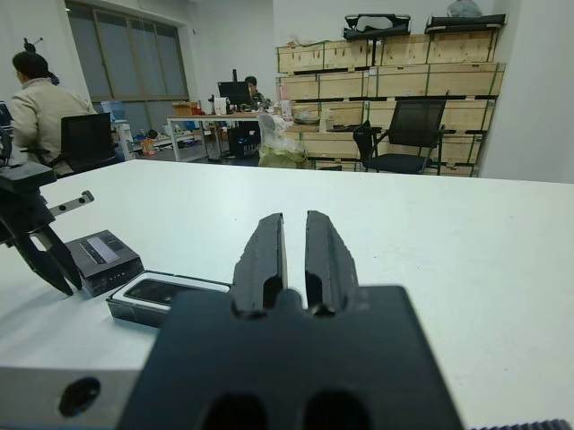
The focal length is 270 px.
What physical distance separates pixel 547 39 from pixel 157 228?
2454 mm

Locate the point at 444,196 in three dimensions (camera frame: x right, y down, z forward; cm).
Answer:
(28.6, -6.4, 51.4)

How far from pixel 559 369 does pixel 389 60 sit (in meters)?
2.832

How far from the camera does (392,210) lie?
464 mm

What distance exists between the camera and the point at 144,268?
322mm

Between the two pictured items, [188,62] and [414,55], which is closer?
[414,55]

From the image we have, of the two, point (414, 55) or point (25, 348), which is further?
point (414, 55)

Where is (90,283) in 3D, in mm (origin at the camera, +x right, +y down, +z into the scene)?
(-212, 55, 272)

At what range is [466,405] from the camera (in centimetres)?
17.1

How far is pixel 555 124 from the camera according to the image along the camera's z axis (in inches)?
64.06

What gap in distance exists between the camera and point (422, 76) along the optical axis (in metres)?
2.322

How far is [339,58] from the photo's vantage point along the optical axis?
2547 millimetres

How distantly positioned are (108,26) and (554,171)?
215.26 inches

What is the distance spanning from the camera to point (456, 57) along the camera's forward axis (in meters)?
2.217

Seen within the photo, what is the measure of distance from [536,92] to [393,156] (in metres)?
0.999

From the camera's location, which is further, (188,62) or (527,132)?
(188,62)

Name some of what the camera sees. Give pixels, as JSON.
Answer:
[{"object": "person", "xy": [39, 107]}]

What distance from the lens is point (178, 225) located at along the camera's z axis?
0.434 metres
